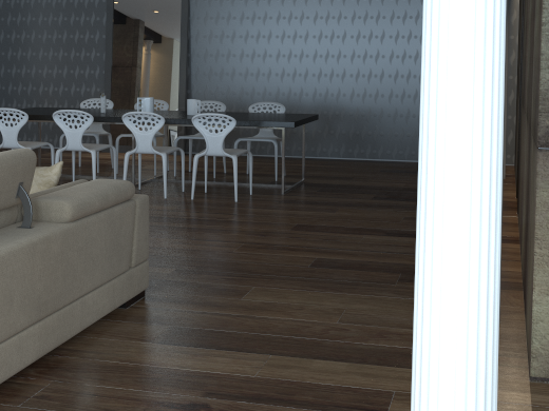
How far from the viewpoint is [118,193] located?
4.87 metres

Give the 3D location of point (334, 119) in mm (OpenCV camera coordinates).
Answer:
(784, -1136, 12321)

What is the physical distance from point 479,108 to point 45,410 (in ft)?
7.95

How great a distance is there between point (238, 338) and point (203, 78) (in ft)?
27.6

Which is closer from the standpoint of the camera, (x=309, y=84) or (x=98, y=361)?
(x=98, y=361)

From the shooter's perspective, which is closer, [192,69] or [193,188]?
[193,188]

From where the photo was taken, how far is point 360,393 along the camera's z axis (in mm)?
3933

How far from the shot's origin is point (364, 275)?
19.6 ft

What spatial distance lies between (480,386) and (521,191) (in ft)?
17.6

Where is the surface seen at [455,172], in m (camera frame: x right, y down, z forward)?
(0.37, -0.07, 1.92)

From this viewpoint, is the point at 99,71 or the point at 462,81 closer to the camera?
the point at 462,81

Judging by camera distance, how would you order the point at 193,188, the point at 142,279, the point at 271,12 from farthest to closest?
the point at 271,12
the point at 193,188
the point at 142,279

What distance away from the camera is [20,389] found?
3.90 m

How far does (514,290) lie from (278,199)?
3592 mm

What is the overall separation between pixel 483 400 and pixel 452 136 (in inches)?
21.9

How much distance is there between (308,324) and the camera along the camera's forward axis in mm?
4897

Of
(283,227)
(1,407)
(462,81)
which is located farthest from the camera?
(283,227)

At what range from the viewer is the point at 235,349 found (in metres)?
4.47

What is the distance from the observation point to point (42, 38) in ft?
43.1

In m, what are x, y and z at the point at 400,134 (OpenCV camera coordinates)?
(1.63, -0.93, 12.15)

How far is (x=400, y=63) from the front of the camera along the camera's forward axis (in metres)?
12.0

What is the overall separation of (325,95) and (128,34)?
2.88 m

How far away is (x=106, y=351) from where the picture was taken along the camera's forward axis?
4.40 metres
